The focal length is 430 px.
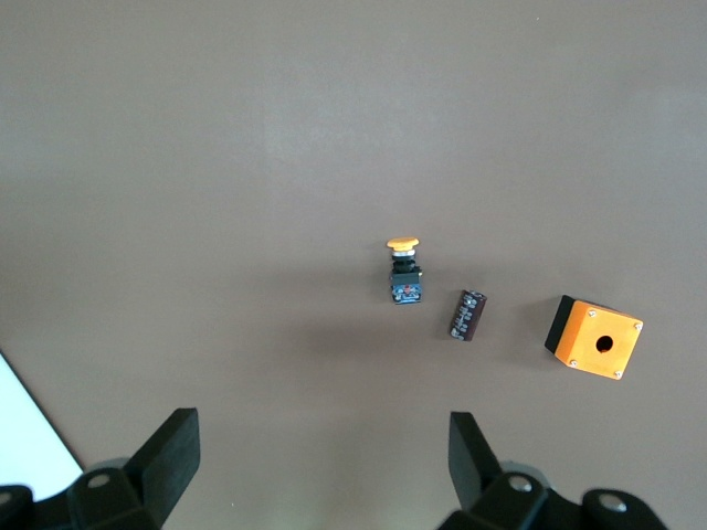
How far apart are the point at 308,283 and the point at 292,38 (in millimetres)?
298

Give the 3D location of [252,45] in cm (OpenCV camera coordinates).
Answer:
(-12.3, -26.3, 50.5)

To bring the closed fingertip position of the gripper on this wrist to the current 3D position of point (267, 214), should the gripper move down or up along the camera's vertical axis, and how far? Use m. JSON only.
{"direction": "up", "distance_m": 0.126}

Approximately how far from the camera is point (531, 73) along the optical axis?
0.510m

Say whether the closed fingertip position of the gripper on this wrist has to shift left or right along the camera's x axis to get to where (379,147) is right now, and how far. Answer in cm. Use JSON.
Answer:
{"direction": "right", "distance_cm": 3.9}

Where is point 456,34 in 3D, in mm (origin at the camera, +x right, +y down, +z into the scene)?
(119, -274, 502)

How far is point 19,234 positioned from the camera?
547mm

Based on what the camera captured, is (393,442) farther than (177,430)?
Yes

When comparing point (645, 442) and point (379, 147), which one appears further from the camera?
point (645, 442)

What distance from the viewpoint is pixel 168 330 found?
571mm

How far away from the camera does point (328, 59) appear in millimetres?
507

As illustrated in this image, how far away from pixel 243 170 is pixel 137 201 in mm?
142

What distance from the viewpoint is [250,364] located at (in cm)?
57.9

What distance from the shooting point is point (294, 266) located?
55.4 centimetres

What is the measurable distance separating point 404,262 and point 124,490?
44.2cm

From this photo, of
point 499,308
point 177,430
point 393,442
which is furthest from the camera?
point 393,442

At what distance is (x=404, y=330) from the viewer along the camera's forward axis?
0.570 meters

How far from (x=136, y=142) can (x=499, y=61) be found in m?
0.454

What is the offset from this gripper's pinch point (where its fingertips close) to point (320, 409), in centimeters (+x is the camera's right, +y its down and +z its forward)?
(-3.8, 13.8, 42.7)

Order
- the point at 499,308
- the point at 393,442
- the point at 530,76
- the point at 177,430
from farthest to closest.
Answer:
the point at 393,442, the point at 499,308, the point at 530,76, the point at 177,430

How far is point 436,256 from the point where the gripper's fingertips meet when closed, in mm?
410

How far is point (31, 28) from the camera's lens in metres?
0.502

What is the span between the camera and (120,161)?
53.0 cm

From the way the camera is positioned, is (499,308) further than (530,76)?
Yes

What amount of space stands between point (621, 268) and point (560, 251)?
0.085m

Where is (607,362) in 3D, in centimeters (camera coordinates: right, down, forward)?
(30.2, 11.6, 51.2)

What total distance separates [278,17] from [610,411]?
2.205 feet
